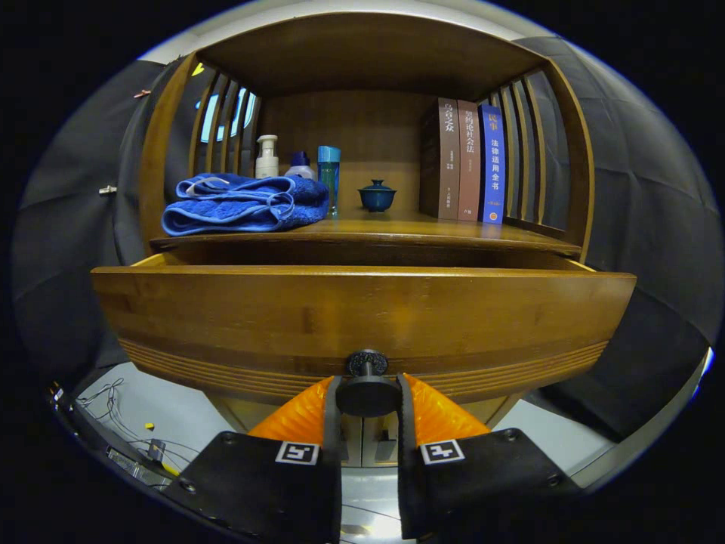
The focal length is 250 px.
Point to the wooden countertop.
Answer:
[411,227]

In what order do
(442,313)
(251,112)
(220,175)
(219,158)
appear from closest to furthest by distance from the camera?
(442,313) < (220,175) < (219,158) < (251,112)

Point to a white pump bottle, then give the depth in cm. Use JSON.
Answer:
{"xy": [266, 156], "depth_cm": 38.7}

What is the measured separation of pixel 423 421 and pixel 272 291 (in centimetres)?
10.8

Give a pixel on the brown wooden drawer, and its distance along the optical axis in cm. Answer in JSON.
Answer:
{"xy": [365, 316], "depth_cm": 13.6}

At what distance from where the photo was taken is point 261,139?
372 millimetres

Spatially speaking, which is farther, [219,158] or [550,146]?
[550,146]

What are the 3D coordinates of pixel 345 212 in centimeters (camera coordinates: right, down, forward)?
(-3.0, -12.0, 42.5)

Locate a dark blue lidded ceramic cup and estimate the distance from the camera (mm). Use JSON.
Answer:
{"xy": [377, 196], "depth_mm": 422}

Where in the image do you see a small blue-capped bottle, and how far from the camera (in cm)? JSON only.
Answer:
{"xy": [300, 165], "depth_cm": 41.1}

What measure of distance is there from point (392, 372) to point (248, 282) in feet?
0.36

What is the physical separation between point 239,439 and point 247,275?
0.10 m

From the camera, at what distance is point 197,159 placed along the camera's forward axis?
0.28 meters

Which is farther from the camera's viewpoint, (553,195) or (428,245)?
(553,195)

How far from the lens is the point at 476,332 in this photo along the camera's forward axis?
0.458 ft

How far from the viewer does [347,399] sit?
4.50 inches

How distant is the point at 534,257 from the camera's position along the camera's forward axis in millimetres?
234

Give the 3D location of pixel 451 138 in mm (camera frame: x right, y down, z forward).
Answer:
(146, -260, 340)

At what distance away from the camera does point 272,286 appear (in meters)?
0.13

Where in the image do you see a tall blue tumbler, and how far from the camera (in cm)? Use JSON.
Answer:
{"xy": [328, 177], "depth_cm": 39.6}

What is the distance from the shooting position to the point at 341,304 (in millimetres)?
133

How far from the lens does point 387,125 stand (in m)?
0.47

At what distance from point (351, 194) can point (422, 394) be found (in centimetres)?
51.1
